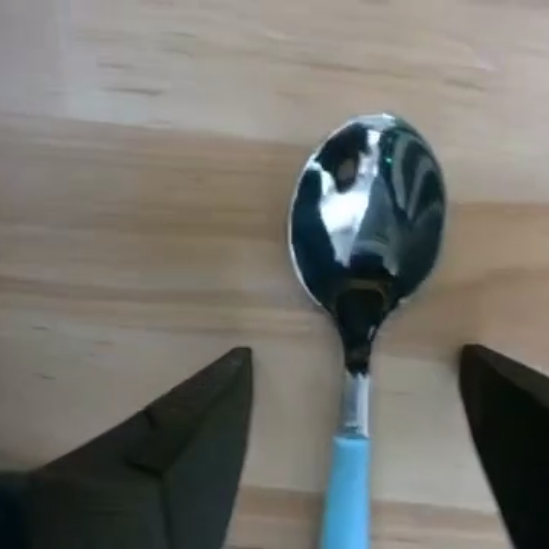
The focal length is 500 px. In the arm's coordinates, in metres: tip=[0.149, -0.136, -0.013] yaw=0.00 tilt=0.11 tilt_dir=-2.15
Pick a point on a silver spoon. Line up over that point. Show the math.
Silver spoon: at (368, 199)
Where the gripper would land: (359, 365)
Error right in the image ≈ 0.000 m
Error up in the image ≈ 0.040 m
Image right, in the arm's axes = (cos(yaw), sin(yaw)) = (cos(0.00), sin(0.00)) = (1.000, 0.000)
Image up, in the arm's axes = (-sin(yaw), cos(yaw)) = (0.000, 1.000)
Move = error right × image right + error up × image up = 0.000 × (1.000, 0.000) + 0.040 × (0.000, 1.000) = (0.000, 0.040) m
New position = tip + move = (0.149, -0.136) + (0.000, 0.040) = (0.149, -0.096) m
Distance to move = √(0.000² + 0.040²) = 0.040 m
Lined up before moving (within 0.02 m)? 0.040 ≥ 0.02, so no
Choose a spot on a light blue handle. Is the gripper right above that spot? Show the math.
Light blue handle: at (348, 490)
Where the gripper would land: (359, 365)
Error right in the image ≈ -0.002 m
Error up in the image ≈ -0.024 m
Image right, in the arm's axes = (cos(yaw), sin(yaw)) = (cos(0.00), sin(0.00)) = (1.000, 0.000)
Image up, in the arm's axes = (-sin(yaw), cos(yaw)) = (0.000, 1.000)
Move = error right × image right + error up × image up = -0.002 × (1.000, 0.000) + (-0.024) × (0.000, 1.000) = (-0.002, -0.024) m
New position = tip + move = (0.149, -0.136) + (-0.002, -0.024) = (0.147, -0.160) m
Distance to move = √((-0.002)² + (-0.024)²) = 0.024 m
Lined up (within 0.02 m)? 0.024 ≥ 0.02, so no
